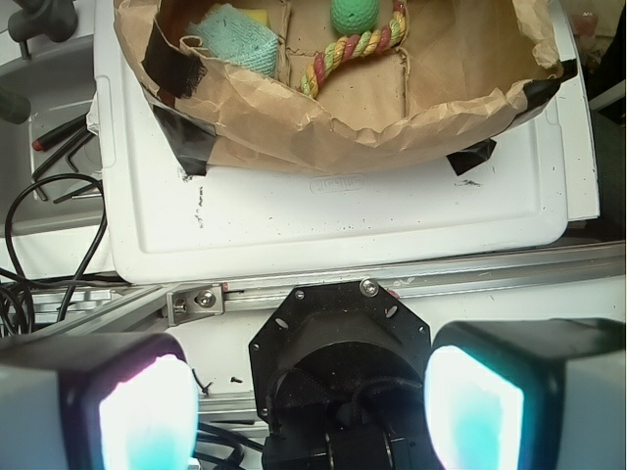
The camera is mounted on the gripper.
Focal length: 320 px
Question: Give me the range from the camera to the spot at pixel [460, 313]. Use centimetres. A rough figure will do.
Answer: ~30 centimetres

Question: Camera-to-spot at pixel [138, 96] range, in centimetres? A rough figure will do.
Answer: ~31 centimetres

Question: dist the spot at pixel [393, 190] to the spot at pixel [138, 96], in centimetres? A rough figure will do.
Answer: ~26 centimetres

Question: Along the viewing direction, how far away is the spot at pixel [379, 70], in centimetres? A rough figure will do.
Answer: ~28 centimetres

